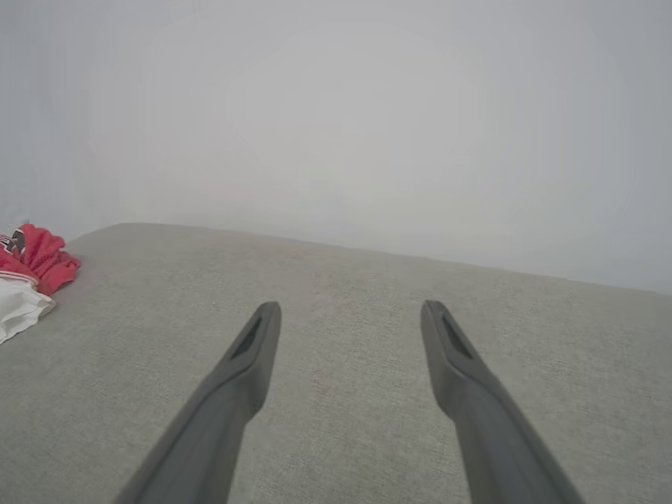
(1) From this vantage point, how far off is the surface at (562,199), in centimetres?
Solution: 50.6 cm
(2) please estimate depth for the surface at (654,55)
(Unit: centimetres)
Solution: 39.9 cm
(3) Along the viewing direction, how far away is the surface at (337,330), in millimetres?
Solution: 329 mm
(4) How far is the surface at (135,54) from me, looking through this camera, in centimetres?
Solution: 61.7 cm
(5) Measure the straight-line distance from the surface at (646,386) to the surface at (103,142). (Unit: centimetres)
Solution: 94.3 cm
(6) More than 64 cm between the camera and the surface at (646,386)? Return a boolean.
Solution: false
